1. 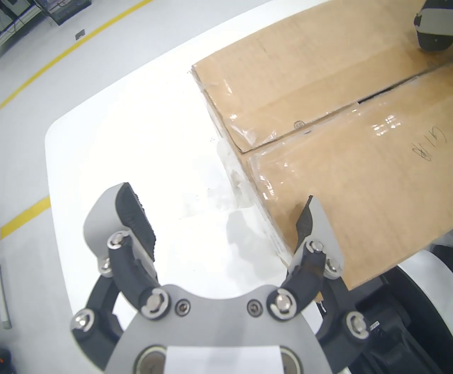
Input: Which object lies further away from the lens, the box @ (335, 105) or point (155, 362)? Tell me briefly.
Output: Probably the box @ (335, 105).
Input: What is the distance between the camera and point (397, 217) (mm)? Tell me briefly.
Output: The depth is 121 millimetres.
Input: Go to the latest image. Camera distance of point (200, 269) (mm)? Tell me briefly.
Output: The camera is 287 millimetres from point (200, 269).
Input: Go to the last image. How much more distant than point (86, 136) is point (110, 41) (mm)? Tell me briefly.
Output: Around 977 millimetres, I think.
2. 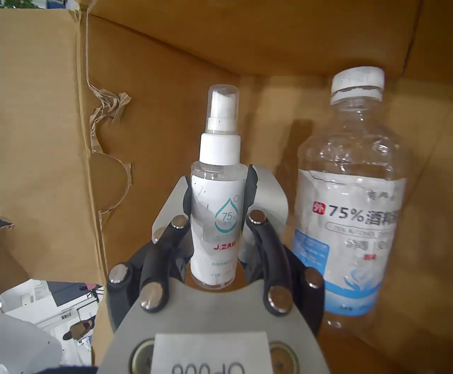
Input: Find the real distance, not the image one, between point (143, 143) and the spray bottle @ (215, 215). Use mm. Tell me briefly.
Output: It comes to 93 millimetres.
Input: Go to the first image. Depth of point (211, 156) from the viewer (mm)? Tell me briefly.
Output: 327 millimetres or so.
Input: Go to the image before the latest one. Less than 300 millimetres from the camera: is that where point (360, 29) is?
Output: yep
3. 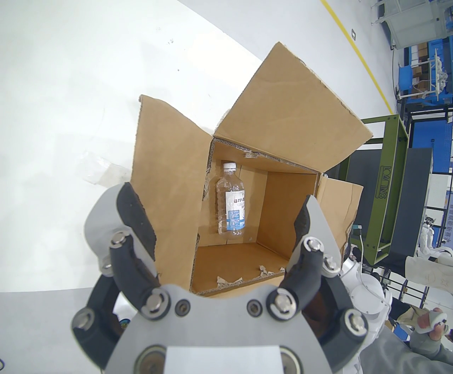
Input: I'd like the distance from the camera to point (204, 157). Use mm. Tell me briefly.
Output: 197 millimetres or so.
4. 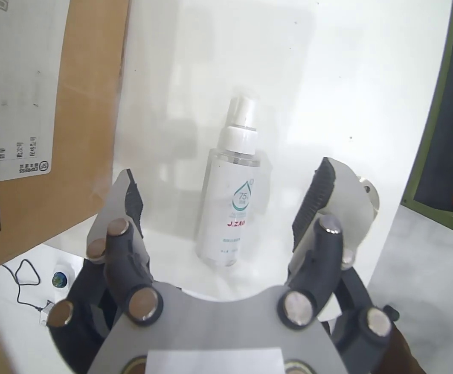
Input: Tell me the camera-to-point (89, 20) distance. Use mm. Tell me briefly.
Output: Around 135 millimetres.
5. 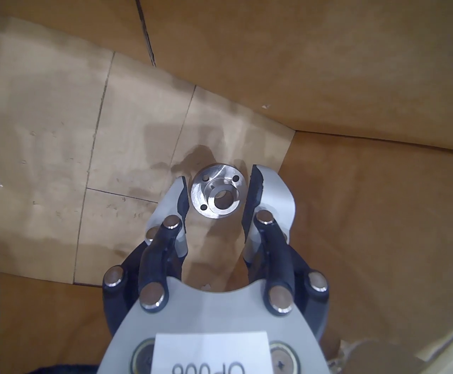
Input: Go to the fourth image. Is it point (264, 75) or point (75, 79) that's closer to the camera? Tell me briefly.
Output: Point (75, 79), I think.
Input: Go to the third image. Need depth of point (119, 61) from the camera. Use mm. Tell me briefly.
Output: Point (119, 61) sits about 286 millimetres away.
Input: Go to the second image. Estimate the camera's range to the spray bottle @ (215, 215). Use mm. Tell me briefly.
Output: About 107 millimetres from the camera.
